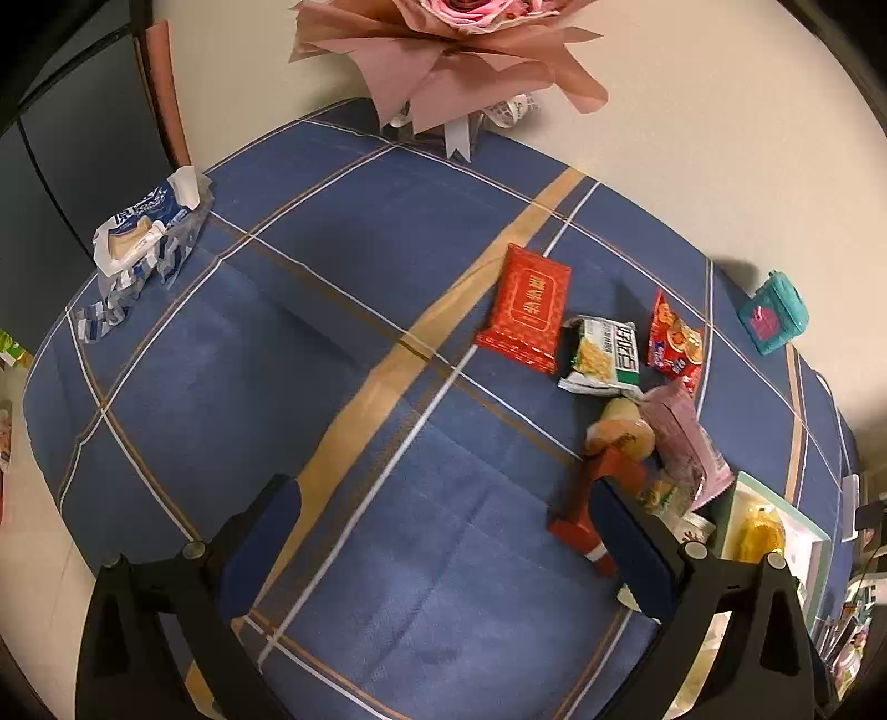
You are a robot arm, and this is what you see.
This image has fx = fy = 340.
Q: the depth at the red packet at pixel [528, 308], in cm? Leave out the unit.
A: 25.1
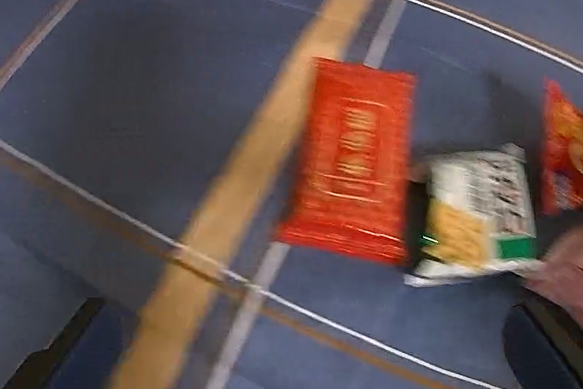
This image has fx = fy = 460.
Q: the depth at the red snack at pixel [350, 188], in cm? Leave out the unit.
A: 22.6
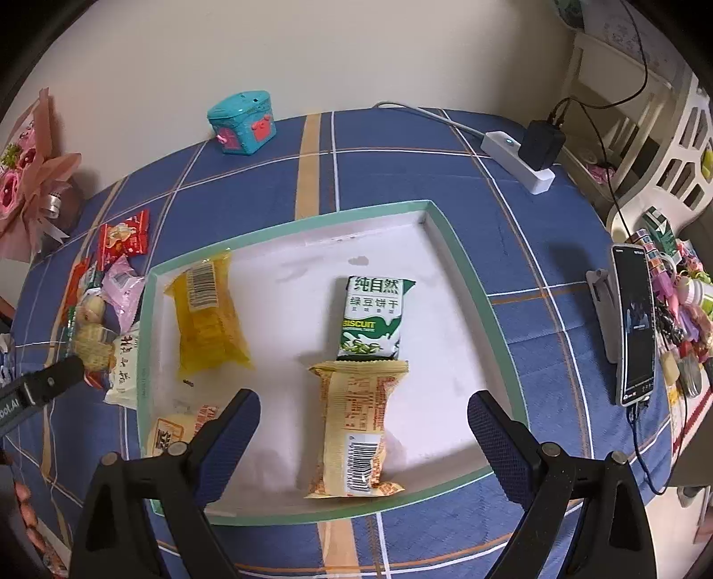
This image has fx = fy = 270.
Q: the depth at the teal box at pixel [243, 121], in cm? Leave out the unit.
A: 28.0
